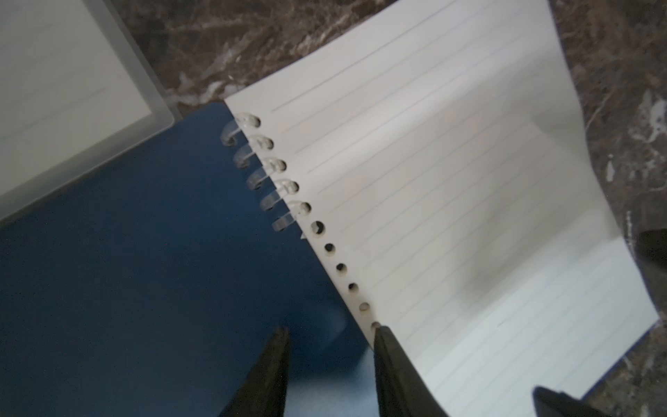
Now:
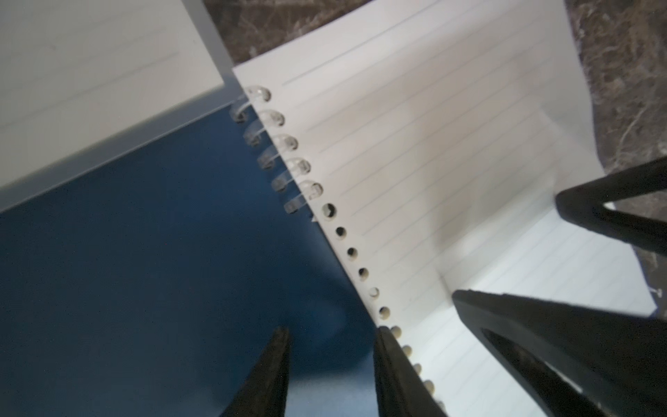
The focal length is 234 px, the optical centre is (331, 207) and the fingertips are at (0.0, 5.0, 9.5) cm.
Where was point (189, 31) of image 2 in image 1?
[114, 65]
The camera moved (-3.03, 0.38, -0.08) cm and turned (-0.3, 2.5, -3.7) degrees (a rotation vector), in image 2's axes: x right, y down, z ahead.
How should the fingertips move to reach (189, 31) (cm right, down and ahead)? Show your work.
Match in image 1: (114, 65)
Lens distortion: small
Corrected for the turn = (114, 65) rotated by (0.3, -2.5, 3.7) degrees = (104, 43)
Shift in x = 104 - 189 = -85 px
Pixels from centre = 104 - 331 = -227 px
Depth = (focal length * move right - pixels from centre * move ahead) / shift = (234 * (-3.03) - (-227) * (-0.08)) / (-85) = (-709.02 - 18.16) / (-85) = -727.18 / (-85) = 8.6 cm
Right of the camera: about -5.2 cm
Down from the camera: about -6.1 cm
From the fingertips = (right, down, depth) - fingertips = (-5.2, -6.1, 8.6) - (0.0, 5.0, 9.5) = (-5.2, -11.1, -0.9) cm
Between the fingers? no
